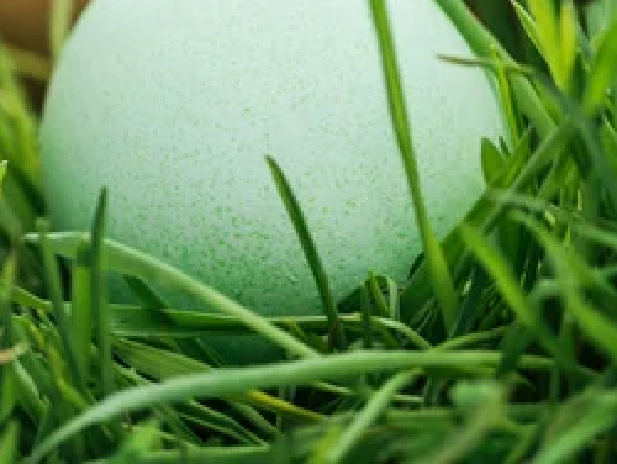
Operator: Depth to the mint green egg at (250,99), please. (in millimetres) Just the number.
Robot: 283
